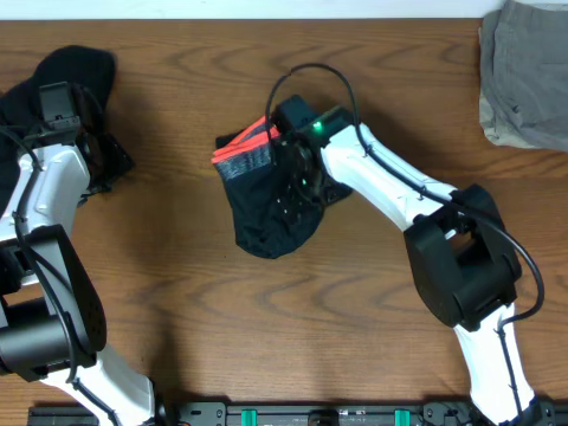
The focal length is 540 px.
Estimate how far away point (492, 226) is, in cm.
53.0
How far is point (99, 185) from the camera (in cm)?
82.3
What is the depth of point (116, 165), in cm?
82.9
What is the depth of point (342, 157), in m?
0.630
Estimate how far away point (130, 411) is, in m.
0.632
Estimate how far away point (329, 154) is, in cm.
64.5
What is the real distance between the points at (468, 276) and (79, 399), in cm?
42.2
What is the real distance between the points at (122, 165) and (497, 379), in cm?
60.1
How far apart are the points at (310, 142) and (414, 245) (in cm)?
21.4
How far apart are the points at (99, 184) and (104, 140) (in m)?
0.068
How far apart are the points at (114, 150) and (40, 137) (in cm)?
18.2
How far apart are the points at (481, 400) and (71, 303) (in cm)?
49.8
